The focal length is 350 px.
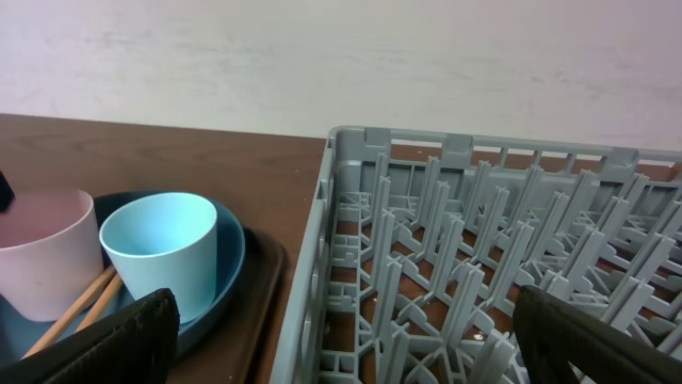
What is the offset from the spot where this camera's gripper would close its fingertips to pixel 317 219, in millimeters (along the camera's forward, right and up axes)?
(143, -14, 15)

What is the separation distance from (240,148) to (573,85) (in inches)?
21.36

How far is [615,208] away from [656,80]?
0.325m

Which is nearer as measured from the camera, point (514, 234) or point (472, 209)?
point (514, 234)

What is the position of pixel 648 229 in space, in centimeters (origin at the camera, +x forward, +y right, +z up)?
(39.9, 36.1, -4.6)

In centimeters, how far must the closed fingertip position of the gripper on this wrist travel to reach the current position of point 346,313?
20.3

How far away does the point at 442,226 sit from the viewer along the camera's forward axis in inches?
14.15

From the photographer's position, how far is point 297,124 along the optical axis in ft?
2.014

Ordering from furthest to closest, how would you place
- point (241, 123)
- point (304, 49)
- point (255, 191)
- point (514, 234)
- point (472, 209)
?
1. point (241, 123)
2. point (304, 49)
3. point (255, 191)
4. point (472, 209)
5. point (514, 234)

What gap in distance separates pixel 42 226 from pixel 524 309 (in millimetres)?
332

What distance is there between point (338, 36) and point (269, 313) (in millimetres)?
426

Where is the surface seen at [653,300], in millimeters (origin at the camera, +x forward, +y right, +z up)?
(293, 270, -94)

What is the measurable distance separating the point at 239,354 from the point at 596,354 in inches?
9.47

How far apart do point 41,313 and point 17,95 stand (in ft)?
1.922

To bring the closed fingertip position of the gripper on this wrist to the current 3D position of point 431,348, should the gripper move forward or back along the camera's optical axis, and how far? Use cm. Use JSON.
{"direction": "forward", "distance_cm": 15.7}

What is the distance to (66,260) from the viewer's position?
23.9 centimetres

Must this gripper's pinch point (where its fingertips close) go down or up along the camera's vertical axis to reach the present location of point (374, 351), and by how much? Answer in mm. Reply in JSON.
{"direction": "down", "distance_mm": 85}

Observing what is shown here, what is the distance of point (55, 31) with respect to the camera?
0.565 m

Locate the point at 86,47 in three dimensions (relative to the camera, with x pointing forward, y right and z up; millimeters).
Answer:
(574, -421, 239)

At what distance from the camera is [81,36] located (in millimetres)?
565

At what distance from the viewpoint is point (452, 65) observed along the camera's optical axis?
0.545 m

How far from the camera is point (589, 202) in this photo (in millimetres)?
418

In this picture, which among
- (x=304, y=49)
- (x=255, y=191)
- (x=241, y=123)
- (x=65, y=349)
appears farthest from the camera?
(x=241, y=123)

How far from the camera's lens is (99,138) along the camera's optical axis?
0.557m

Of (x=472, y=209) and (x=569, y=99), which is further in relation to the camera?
(x=569, y=99)

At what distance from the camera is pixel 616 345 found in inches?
2.47
